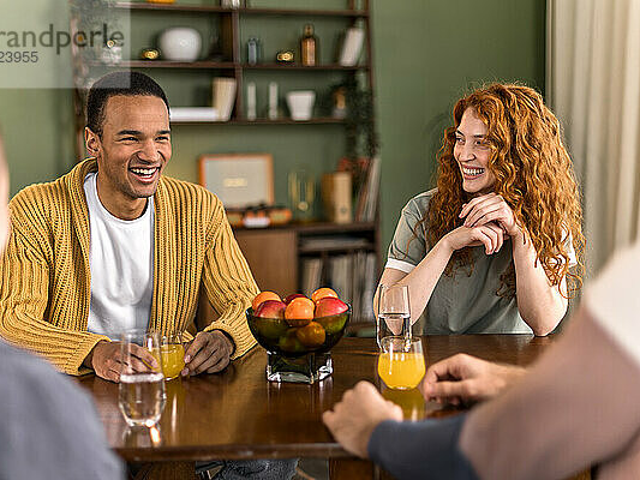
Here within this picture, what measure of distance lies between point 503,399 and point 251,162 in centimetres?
340

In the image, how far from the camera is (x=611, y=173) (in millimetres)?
3662

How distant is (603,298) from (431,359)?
0.94 meters

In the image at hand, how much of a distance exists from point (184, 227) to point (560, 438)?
147 centimetres

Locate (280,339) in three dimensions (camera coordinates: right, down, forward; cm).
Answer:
(-8, 20, 159)

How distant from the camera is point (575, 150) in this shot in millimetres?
3917

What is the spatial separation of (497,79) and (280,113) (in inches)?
51.5

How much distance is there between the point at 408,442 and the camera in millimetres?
1136

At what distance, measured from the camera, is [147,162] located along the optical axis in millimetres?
2193

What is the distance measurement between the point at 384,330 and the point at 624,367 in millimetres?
927

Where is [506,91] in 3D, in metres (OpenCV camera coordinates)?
(0.52, -0.42, 2.23)

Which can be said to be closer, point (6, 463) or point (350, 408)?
point (6, 463)

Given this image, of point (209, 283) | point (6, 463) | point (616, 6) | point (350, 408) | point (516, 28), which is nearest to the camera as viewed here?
point (6, 463)

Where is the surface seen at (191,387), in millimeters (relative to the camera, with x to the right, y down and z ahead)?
(-263, 301, 1617)

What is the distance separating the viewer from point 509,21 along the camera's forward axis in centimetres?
459

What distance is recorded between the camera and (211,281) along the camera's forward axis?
2.18 metres

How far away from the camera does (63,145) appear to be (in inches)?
157

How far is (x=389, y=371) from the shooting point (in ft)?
5.12

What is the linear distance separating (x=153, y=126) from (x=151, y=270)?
1.33ft

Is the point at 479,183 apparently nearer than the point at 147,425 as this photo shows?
No

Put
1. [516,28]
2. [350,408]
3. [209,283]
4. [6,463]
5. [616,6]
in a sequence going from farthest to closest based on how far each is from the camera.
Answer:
[516,28] → [616,6] → [209,283] → [350,408] → [6,463]

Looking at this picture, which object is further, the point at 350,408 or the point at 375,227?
the point at 375,227

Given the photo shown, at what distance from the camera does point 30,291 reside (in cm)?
195
